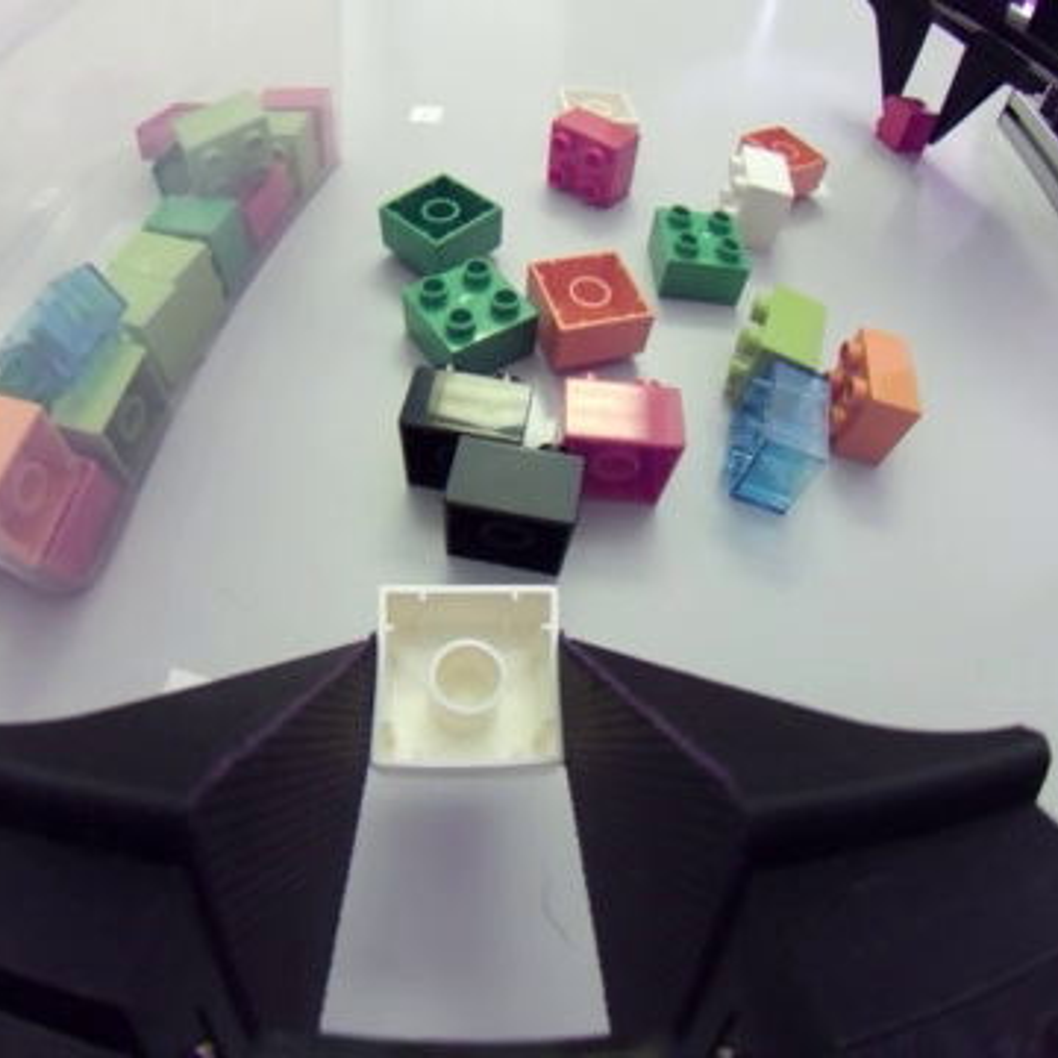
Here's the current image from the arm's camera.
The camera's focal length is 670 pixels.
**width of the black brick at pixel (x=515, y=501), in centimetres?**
3.0 cm

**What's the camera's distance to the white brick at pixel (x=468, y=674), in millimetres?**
114 mm

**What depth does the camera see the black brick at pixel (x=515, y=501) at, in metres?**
0.153 m

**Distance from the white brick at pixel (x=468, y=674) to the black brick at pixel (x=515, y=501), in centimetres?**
5.0 cm

